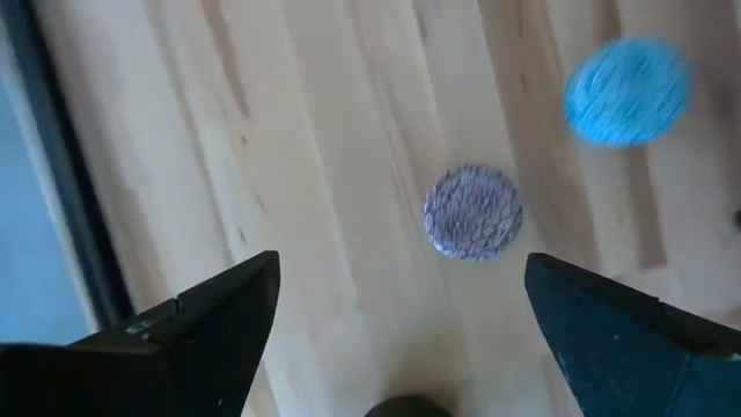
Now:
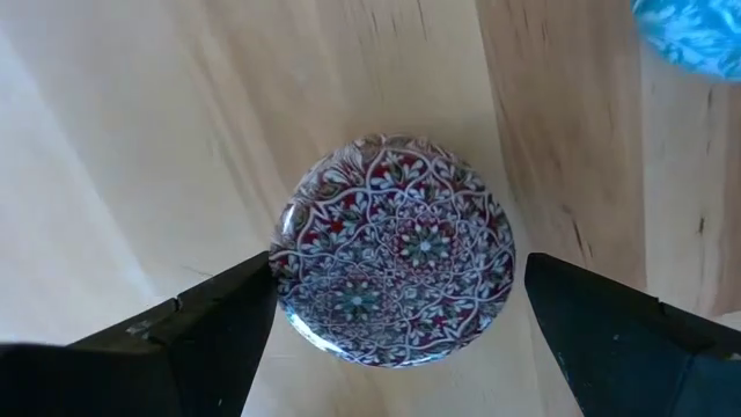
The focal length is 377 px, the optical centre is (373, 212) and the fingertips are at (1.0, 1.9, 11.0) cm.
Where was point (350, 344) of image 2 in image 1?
[453, 245]
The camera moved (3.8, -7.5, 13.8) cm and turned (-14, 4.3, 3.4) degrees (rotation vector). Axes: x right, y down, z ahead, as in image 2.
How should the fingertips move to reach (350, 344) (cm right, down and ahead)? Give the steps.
In image 1: (453, 245)
Lens distortion: small
Without the rotation = (453, 245) rotated by (14, -4.3, -3.4) degrees = (423, 149)
Parallax in y = 149 - 344 = -195 px
Pixels from centre = 149 - 212 = -63 px
Depth = (focal length * move down - pixels from centre * move ahead) / parallax = (377 * (-7.5) - (-63) * 13.8) / (-195) = (-2827.5 - (-869.4)) / (-195) = -1958.1 / (-195) = 10.0 cm
Right of the camera = (x - centre x) * depth / focal length = (350 - 373) * 10.0 / 377 = -0.6 cm
Down from the camera = (y - centre y) * depth / focal length = (344 - 212) * 10.0 / 377 = 3.5 cm
Offset = (right, down, depth) - fingertips = (-0.6, 3.5, 10.0) - (1.0, 1.9, 11.0) = (-1.6, 1.6, -1.0) cm
Is that point where the fingertips would close? maybe
